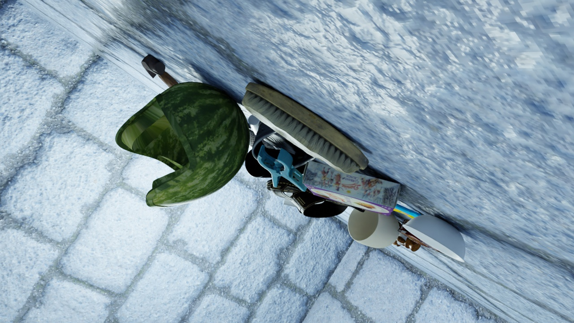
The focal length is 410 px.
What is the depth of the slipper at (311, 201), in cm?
94.4
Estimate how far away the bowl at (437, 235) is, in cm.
68.4
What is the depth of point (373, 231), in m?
0.935
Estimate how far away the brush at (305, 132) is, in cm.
55.6
